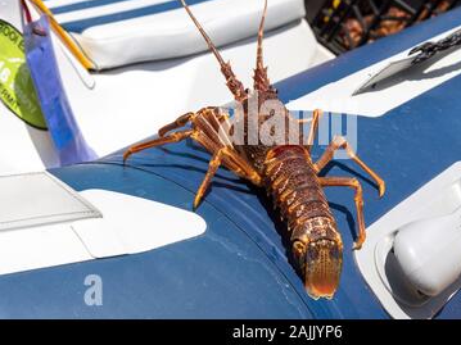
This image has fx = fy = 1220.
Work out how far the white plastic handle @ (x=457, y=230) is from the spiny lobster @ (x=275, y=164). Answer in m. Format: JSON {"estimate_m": 0.22}
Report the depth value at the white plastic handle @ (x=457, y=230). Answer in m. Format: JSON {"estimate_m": 1.38}
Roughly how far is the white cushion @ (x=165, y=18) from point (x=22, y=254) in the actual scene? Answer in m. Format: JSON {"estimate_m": 0.84}
